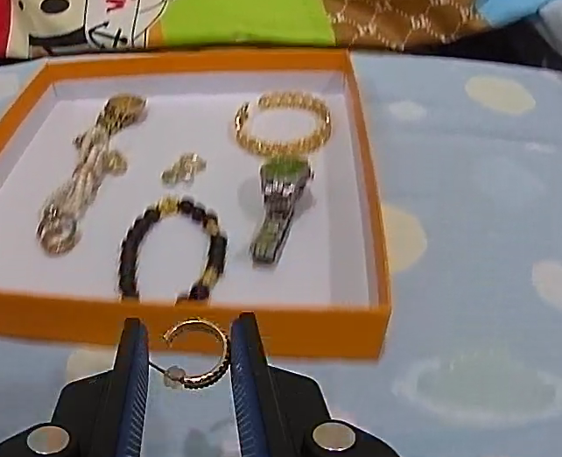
In camera coordinates, pixel <431, 188> has a depth of twenty-eight centimetres.
Checking pixel <52, 379> against pixel <134, 449>, the farther from the camera turns out to be pixel <52, 379>.
Looking through the camera, pixel <506, 73> is about thirty-seven centimetres away.
Measured from the camera, pixel <511, 301> is twenty-two centimetres away.
Comparing how far pixel <136, 133> and pixel <137, 50> are from the camera, the nearer is pixel <136, 133>.
